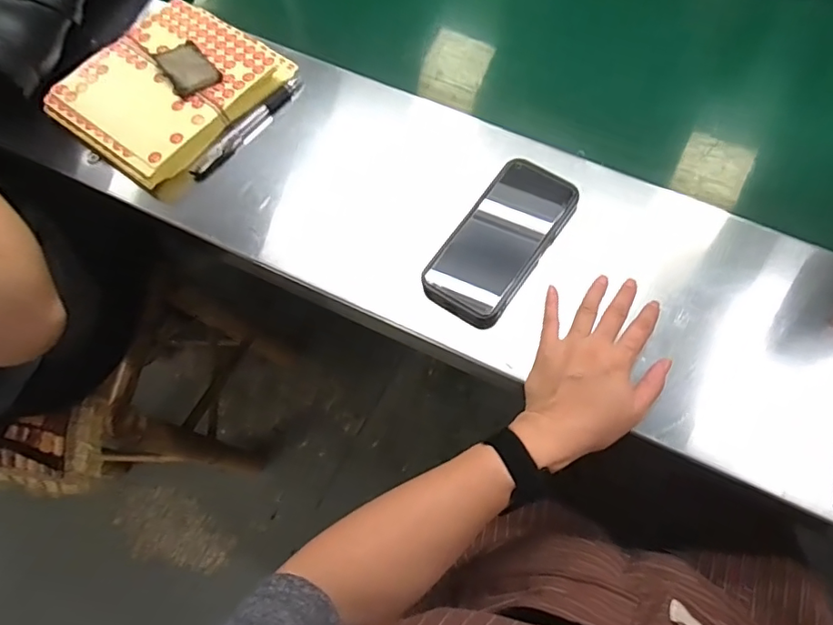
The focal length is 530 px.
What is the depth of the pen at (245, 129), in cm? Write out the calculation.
Edges: (193, 177), (299, 79)
True span across the view ≈ 15.1 cm
Span in pixels = √((299 − 193)² + (177 − 79)²) = 144 px
Distance from the camera = focal length × true span / span in pixels = 530 × 15.1 / 144 = 55.6 cm
